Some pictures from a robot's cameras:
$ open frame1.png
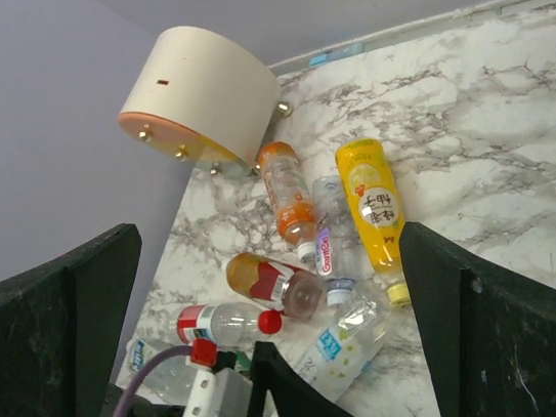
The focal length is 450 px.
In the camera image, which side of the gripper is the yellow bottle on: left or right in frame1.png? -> Right
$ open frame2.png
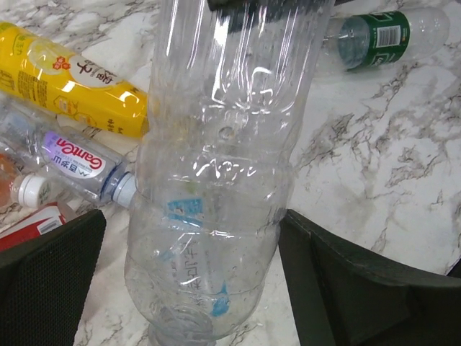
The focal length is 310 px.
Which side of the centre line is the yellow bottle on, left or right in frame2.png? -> Left
